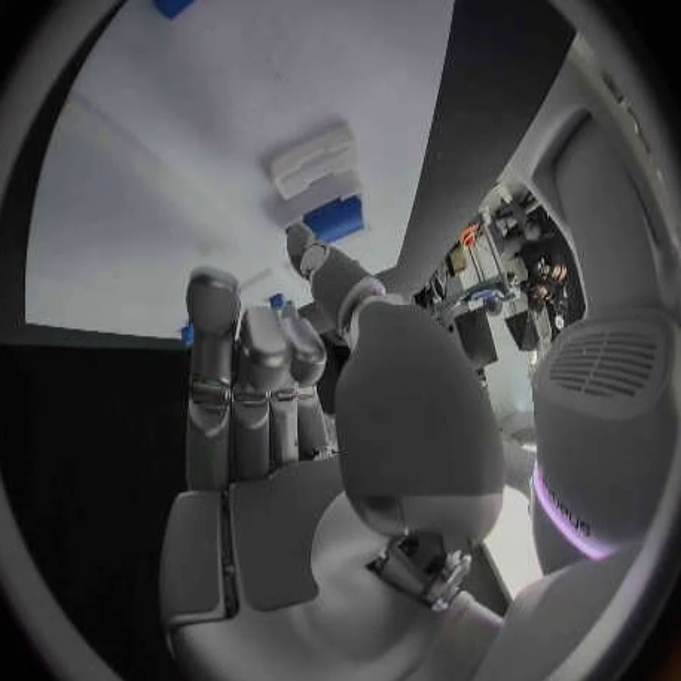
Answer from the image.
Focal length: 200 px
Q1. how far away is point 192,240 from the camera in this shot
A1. 12.9 centimeters

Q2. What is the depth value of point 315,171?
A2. 11.7 centimeters

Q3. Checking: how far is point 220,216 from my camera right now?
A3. 12.6 centimeters

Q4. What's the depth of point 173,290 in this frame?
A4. 16.9 centimeters

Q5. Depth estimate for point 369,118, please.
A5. 10.0 centimeters

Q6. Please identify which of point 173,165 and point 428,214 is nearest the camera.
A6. point 173,165

